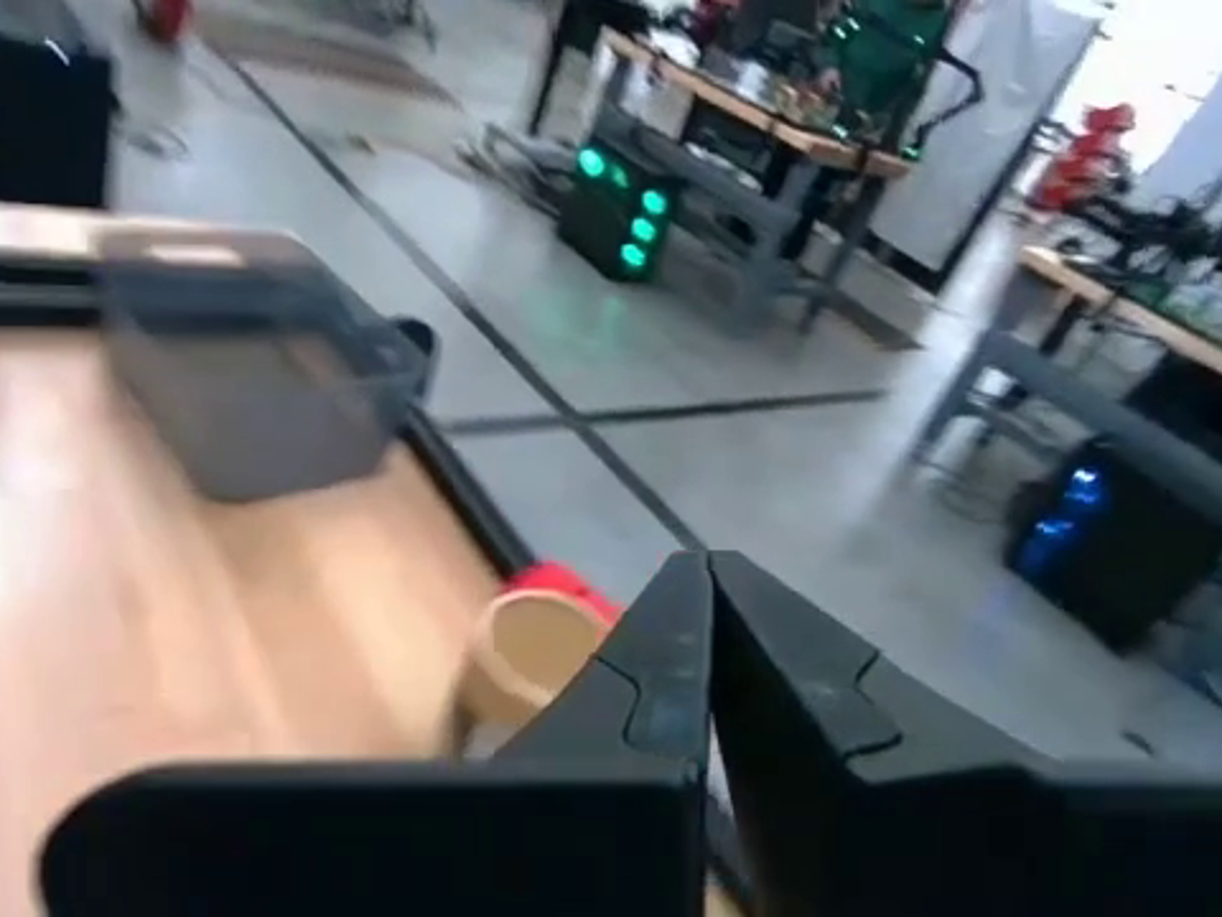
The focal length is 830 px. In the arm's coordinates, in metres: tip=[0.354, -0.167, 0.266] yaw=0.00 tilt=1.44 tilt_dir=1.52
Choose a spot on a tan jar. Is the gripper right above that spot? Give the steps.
Tan jar: pixel (528, 661)
Spot straight below the gripper: below the picture
Gap right in the picture ≈ 0.011 m
Gap up in the picture ≈ 0.162 m
Picture right, in the arm's axes = (cos(yaw), sin(yaw)) = (cos(0.00), sin(0.00)) = (1.000, 0.000)
Picture up, in the arm's axes = (-sin(yaw), cos(yaw)) = (0.000, 1.000)
Move = gap right × picture right + gap up × picture up = 0.011 × (1.000, 0.000) + 0.162 × (0.000, 1.000) = (0.011, 0.162) m
New position = tip + move = (0.354, -0.167) + (0.011, 0.162) = (0.365, -0.005) m
Length of the move = √(0.011² + 0.162²) = 0.162 m
Lined up (within 0.02 m)? 0.162 ≥ 0.02, so no
